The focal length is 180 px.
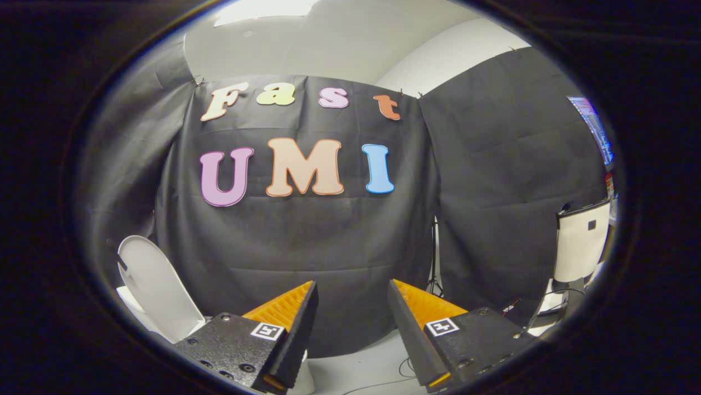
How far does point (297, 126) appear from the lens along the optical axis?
2.854 feet

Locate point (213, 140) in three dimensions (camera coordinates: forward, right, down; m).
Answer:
(0.729, -0.766, -0.367)

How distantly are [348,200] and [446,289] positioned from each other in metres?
0.889

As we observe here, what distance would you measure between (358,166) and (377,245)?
461mm

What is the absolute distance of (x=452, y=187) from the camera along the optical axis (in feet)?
3.030

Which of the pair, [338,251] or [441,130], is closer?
[338,251]

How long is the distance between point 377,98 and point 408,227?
1013mm

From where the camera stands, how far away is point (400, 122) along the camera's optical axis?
109.3 cm

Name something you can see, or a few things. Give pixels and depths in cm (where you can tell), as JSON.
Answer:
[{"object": "black cloth wall", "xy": [328, 247], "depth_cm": 77.9}, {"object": "toilet lid", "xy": [155, 287]}]

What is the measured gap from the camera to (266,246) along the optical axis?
70.9 cm

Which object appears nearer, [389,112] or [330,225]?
[330,225]

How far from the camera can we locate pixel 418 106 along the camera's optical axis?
46.79 inches

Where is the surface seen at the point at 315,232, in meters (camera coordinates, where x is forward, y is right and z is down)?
(0.783, -0.160, 0.181)

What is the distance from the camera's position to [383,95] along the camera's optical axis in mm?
1115

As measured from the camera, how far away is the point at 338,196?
0.850 meters

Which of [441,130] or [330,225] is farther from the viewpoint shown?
[441,130]

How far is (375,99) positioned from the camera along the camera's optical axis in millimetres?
1078

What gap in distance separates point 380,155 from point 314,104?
1.797 feet
